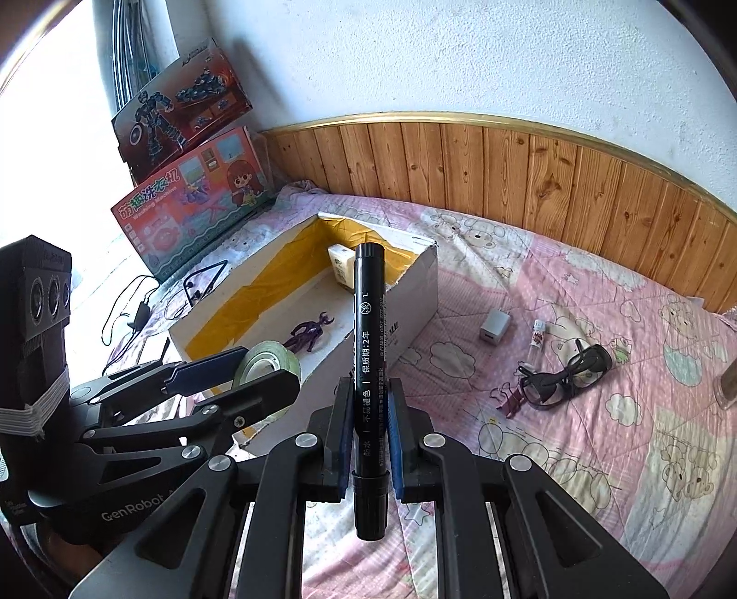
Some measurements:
Q: In three-dimensional space, how far apart are pixel 214,311 and pixel 535,220?
(1) 605 mm
(2) 420 mm
A: 1
Q: What's the depth to pixel 141,259?
(1) 428 mm
(2) 301 mm
(3) 211 mm
(4) 609 mm
A: 4
Q: Estimate how far from the lens pixel 372,451 is.
(1) 180 mm
(2) 105 mm
A: 2
